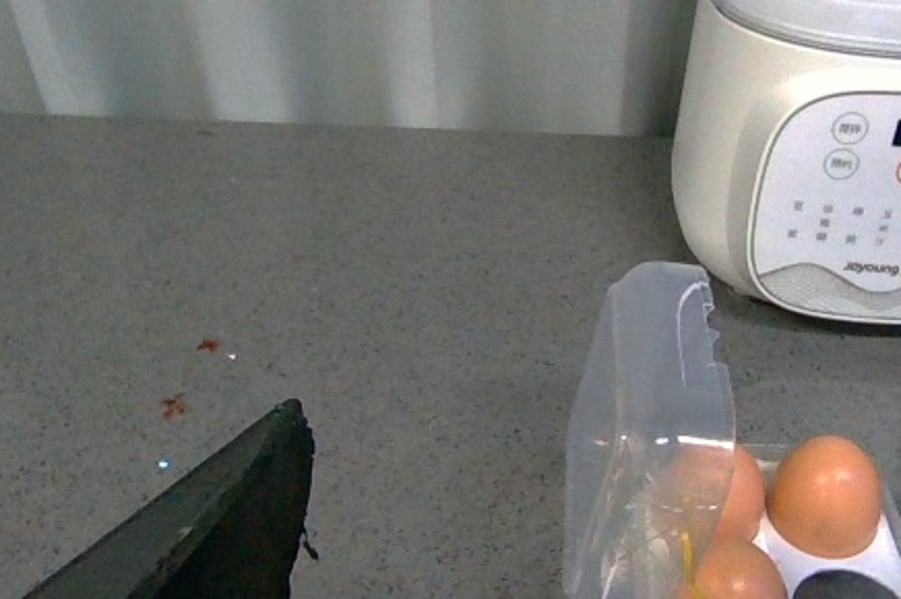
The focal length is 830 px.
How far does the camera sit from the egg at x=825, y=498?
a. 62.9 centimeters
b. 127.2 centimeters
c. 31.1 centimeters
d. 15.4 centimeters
c
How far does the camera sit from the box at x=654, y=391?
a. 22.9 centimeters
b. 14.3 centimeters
a
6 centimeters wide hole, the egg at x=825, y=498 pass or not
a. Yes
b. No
a
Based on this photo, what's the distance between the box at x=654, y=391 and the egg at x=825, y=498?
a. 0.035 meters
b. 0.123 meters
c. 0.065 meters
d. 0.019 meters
b
